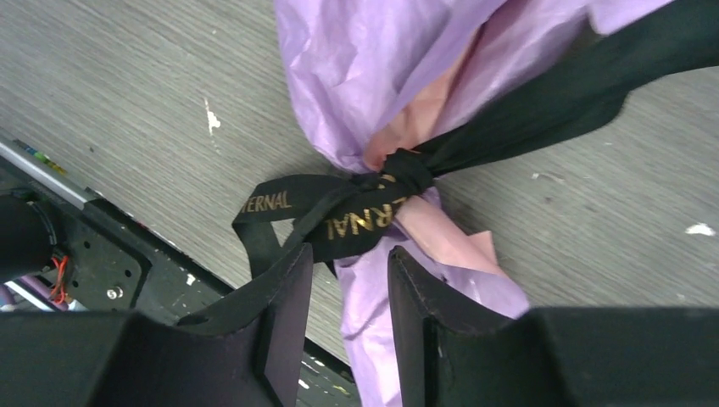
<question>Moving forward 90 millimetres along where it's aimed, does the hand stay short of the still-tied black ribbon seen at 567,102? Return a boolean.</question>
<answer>false</answer>
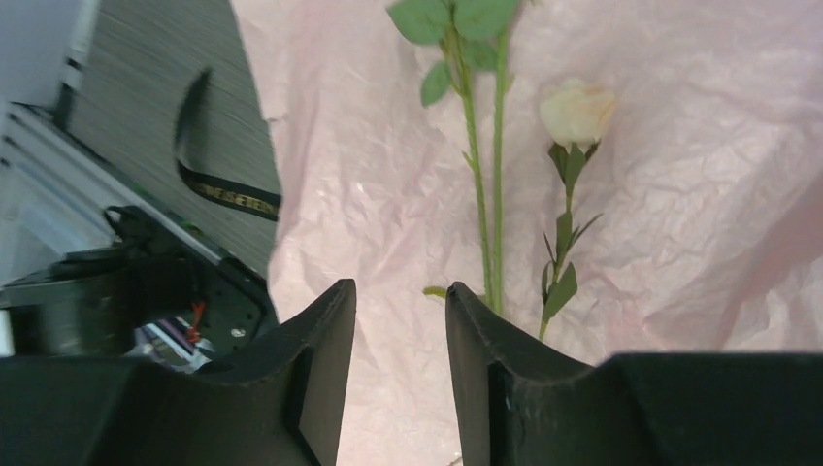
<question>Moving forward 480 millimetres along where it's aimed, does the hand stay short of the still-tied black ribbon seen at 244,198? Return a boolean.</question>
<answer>false</answer>
